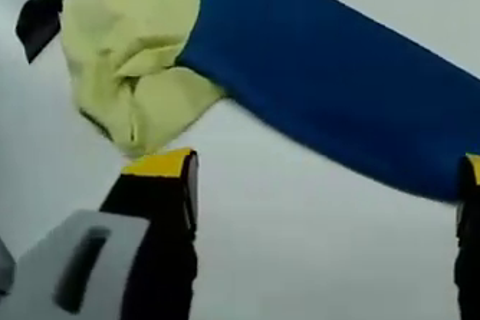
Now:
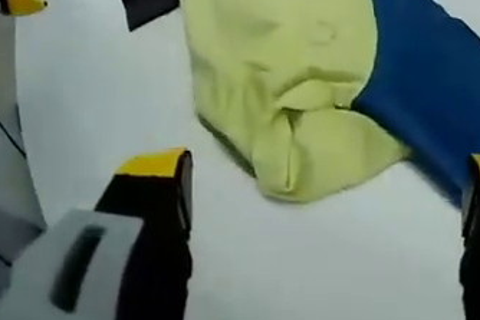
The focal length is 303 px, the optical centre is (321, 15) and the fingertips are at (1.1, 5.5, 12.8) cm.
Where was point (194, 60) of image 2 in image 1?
[70, 66]
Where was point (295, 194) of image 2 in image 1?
[143, 146]
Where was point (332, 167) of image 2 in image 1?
[165, 115]
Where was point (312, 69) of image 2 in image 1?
[142, 40]
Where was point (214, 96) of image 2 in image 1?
[83, 88]
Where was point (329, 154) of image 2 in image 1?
[161, 105]
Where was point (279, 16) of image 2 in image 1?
[125, 8]
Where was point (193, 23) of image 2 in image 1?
[66, 36]
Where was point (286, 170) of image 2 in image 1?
[130, 126]
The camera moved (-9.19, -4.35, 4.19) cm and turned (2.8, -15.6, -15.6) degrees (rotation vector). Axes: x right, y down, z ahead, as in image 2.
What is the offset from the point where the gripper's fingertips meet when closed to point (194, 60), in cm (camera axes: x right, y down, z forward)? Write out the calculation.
Same point in image 1: (70, 66)
Lens distortion: too large to triangulate
Depth by eye ≈ 29.0 cm
Right of the camera ≈ -13.0 cm
Down from the camera ≈ 4.6 cm
Offset = (right, down, depth) - fingertips = (-13.0, 4.6, 29.0) - (1.1, 5.5, 12.8) = (-14.1, -0.9, 16.2) cm
Between the fingers? no
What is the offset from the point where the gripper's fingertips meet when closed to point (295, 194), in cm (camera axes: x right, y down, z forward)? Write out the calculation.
Same point in image 1: (143, 146)
Lens distortion: too large to triangulate
Depth by eye ≈ 18.1 cm
Right of the camera ≈ -1.8 cm
Down from the camera ≈ 12.2 cm
Offset = (right, down, depth) - fingertips = (-1.8, 12.2, 18.1) - (1.1, 5.5, 12.8) = (-2.9, 6.7, 5.3) cm
Between the fingers? no
